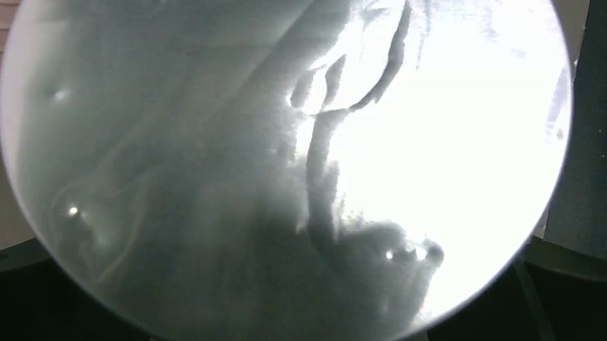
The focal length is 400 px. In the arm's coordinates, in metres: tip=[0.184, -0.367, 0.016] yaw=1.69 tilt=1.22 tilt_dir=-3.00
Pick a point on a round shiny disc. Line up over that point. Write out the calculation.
Round shiny disc: pixel (281, 122)
Going straight down, the gripper lands at: (288, 184)
Gap right in the picture ≈ 0.007 m
Gap up in the picture ≈ -0.012 m, after correcting for the viewing angle (in raw pixels, the point is above the landing spot)
Picture right, in the arm's axes = (cos(yaw), sin(yaw)) = (cos(1.69), sin(1.69)) = (-0.119, 0.993)
Picture up, in the arm's axes = (-sin(yaw), cos(yaw)) = (-0.993, -0.119)
Move = gap right · picture right + gap up · picture up = 0.007 · (-0.119, 0.993) + (-0.012) · (-0.993, -0.119) = (0.011, 0.008) m
Goal = tip + move = (0.184, -0.367) + (0.011, 0.008) = (0.195, -0.359) m
Distance to move = √(0.011² + 0.008²) = 0.014 m
Lined up before moving (within 0.02 m)? 0.014 < 0.02, so yes
